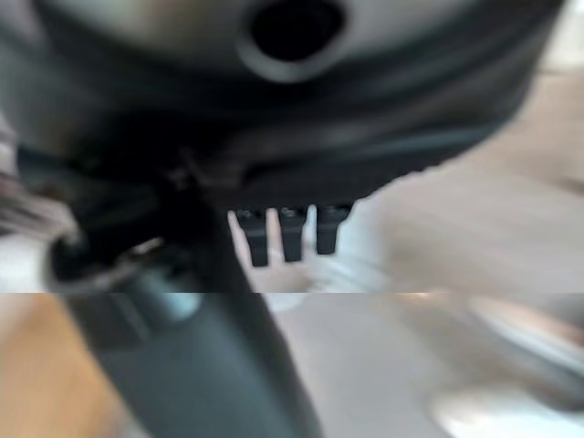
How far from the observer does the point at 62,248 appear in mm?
65

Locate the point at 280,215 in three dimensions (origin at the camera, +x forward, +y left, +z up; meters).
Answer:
(0.114, 0.004, 0.005)

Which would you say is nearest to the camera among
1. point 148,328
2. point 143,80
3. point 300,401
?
point 143,80

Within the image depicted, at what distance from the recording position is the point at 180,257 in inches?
2.65

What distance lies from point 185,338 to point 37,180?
5.2 centimetres

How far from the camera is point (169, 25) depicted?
1.74 inches

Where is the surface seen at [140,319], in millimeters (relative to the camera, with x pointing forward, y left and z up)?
(69, 38, -23)

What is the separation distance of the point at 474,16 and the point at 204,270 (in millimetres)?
75

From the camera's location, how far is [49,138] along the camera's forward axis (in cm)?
5.4

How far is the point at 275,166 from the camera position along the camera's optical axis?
64 mm

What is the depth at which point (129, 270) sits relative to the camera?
0.205ft

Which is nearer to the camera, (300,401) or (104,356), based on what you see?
(104,356)

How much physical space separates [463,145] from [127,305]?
85mm

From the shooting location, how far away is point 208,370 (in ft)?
0.28

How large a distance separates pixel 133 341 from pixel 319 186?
2.51 inches

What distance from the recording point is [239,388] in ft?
0.30

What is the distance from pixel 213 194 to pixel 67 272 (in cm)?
3.6

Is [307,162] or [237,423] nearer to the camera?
[307,162]

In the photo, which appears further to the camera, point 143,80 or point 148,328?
point 148,328

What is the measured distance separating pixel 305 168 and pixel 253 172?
0.041 feet

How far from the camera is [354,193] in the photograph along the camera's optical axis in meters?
0.07

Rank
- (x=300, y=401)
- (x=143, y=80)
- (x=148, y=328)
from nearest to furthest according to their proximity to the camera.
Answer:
(x=143, y=80) < (x=148, y=328) < (x=300, y=401)

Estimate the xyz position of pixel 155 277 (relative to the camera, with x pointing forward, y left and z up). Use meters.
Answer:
(0.064, 0.031, -0.011)
